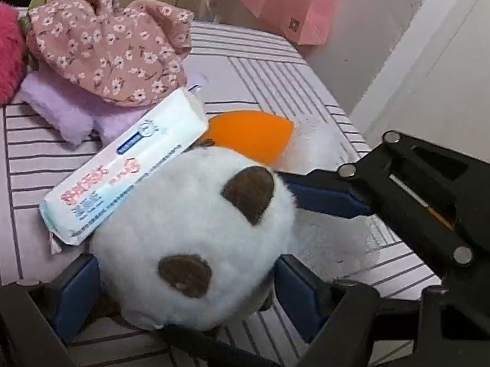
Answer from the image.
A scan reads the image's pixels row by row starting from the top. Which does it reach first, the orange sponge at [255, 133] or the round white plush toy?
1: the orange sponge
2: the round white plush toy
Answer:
1
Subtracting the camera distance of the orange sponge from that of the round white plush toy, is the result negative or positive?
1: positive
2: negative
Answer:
2
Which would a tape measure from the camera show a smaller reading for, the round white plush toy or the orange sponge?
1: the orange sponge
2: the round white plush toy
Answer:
2
